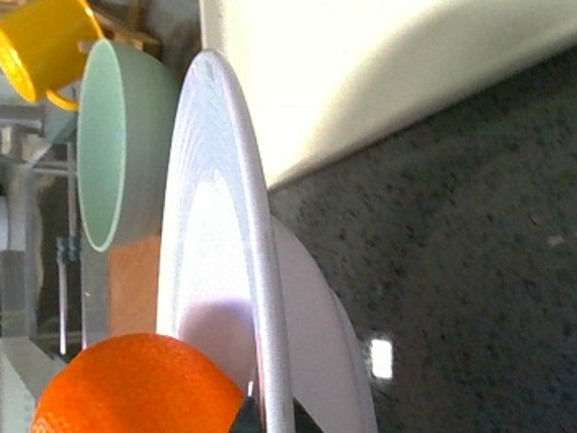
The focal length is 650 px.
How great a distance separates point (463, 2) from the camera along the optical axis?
204mm

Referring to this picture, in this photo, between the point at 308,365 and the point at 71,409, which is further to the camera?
the point at 71,409

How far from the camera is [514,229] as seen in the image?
191 millimetres

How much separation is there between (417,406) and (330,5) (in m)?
0.158

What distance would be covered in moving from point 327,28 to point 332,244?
87mm

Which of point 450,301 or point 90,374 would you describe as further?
point 450,301

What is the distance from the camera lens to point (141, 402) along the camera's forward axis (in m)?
0.170

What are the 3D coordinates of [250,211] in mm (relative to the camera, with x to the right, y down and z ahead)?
(-6, -1, 95)

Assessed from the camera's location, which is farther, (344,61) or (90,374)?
(344,61)

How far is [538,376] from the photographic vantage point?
0.600 feet

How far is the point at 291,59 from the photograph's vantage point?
30.0cm

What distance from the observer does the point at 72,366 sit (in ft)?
0.601

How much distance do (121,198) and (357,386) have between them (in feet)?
0.834

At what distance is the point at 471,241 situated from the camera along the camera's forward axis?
206 mm

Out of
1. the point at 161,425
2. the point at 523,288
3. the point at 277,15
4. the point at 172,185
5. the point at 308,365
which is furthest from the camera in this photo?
the point at 277,15

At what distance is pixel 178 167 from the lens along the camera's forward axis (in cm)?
23.7

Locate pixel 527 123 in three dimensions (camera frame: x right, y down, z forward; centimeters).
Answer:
(6.3, -2.5, 18.8)

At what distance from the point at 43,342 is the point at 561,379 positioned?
1.067 m

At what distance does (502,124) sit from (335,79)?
0.287 feet

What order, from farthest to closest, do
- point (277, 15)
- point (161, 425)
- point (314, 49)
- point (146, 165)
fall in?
point (146, 165) > point (277, 15) > point (314, 49) > point (161, 425)

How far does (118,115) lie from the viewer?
1.441 ft

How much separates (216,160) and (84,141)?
0.944ft

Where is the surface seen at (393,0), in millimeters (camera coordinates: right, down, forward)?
(35, -73, 235)
